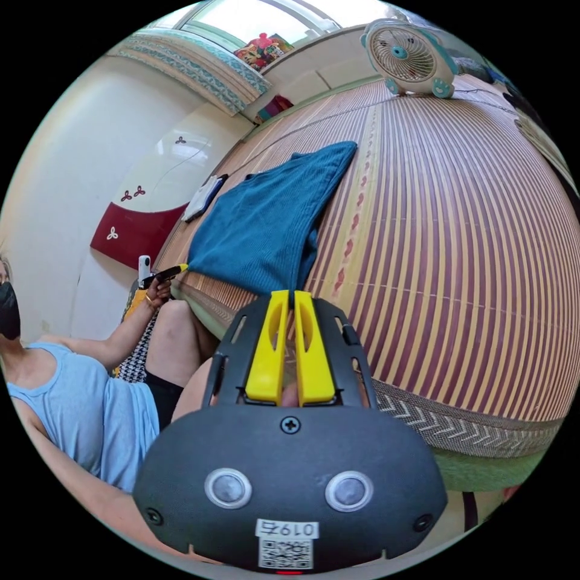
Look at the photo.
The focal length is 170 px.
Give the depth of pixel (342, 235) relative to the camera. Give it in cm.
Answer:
It's roughly 25.2 cm from the lens.
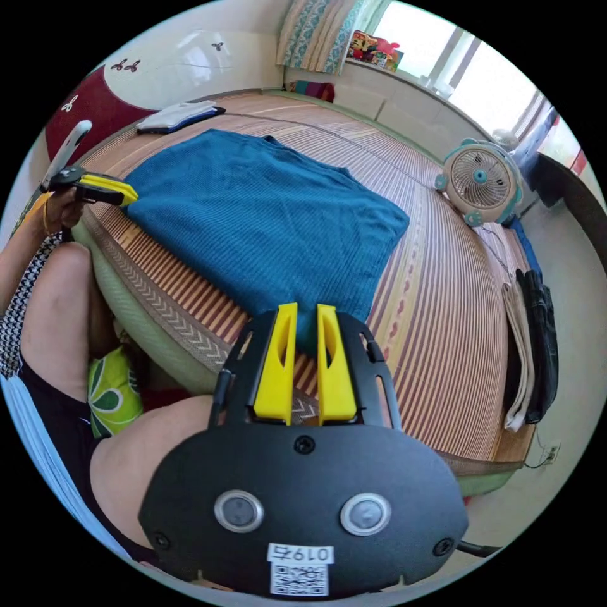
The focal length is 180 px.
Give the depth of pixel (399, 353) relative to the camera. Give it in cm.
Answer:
It's roughly 26.0 cm from the lens.
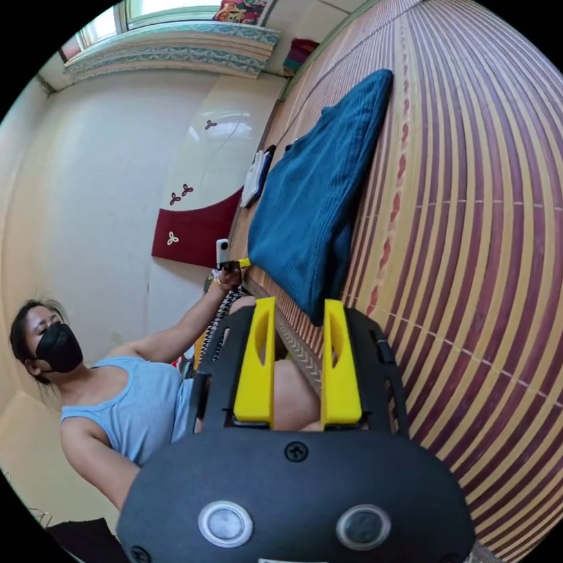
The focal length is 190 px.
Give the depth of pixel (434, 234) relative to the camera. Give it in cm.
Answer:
It's roughly 12.0 cm from the lens.
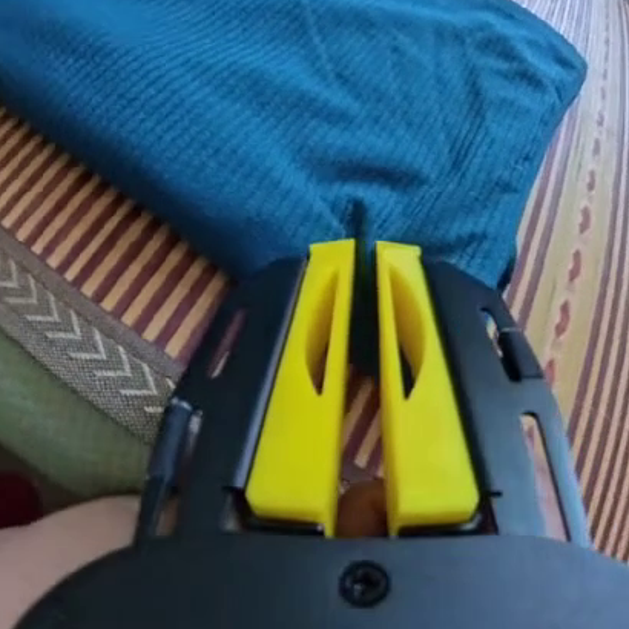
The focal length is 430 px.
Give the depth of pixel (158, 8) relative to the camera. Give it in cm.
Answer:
It's roughly 24.9 cm from the lens.
